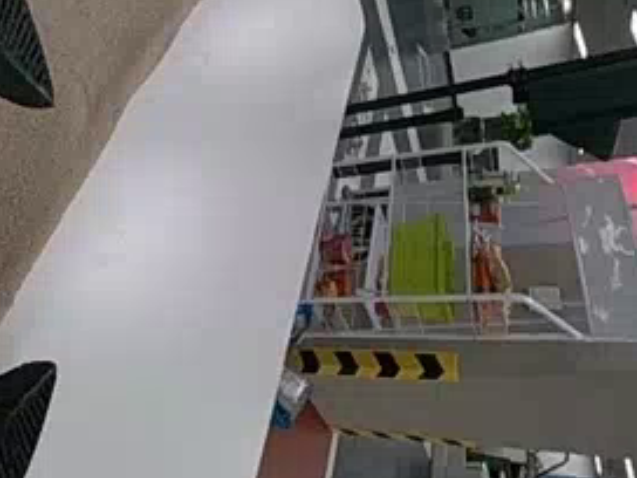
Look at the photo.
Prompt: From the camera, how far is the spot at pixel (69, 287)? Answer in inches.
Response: 11.8in.

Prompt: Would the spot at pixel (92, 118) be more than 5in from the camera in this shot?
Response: Yes.

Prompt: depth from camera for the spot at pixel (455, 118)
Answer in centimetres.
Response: 266.6cm.

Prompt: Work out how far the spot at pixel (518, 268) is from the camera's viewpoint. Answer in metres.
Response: 2.517m.

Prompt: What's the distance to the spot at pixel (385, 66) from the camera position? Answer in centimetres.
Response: 552.1cm.

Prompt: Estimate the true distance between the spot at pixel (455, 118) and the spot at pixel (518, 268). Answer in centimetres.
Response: 80.2cm.

